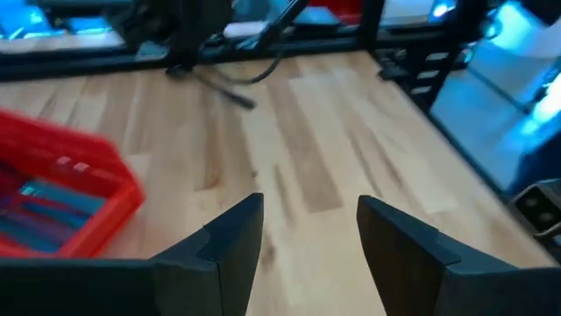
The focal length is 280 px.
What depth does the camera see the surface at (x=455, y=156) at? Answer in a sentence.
That's 39.1 cm.
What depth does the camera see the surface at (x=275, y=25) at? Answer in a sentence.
That's 54.3 cm.
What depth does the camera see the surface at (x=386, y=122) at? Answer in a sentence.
That's 44.2 cm.
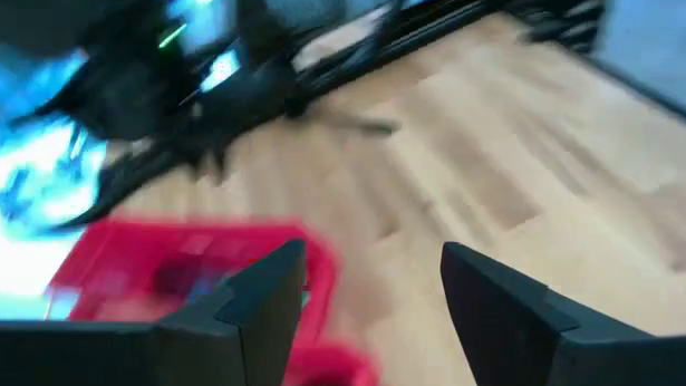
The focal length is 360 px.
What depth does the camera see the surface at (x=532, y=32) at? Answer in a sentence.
That's 54.8 cm.
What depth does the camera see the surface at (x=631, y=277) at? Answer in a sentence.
That's 31.5 cm.
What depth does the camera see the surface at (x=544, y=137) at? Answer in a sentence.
That's 43.1 cm.
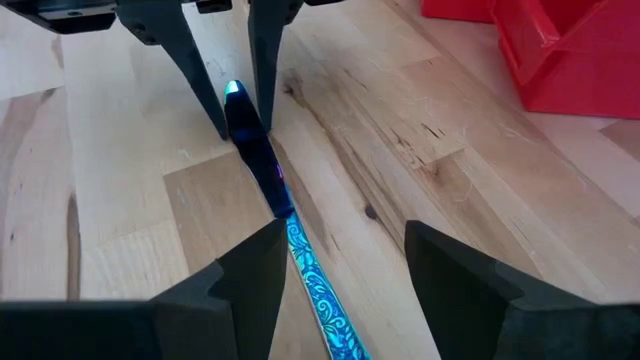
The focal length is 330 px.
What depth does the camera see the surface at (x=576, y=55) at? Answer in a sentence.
That's 17.5 cm.
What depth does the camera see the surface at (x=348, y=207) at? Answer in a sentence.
That's 17.3 cm.
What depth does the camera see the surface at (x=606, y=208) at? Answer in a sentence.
That's 17.9 cm.
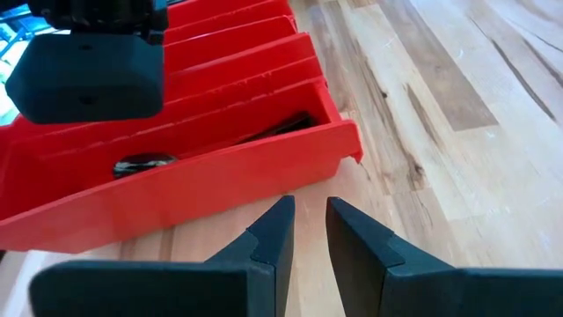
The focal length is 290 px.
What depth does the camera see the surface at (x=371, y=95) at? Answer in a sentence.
That's 34.1 cm.
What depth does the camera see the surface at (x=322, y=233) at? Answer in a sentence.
That's 25.7 cm.
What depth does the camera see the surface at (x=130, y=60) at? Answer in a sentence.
That's 13.5 cm.
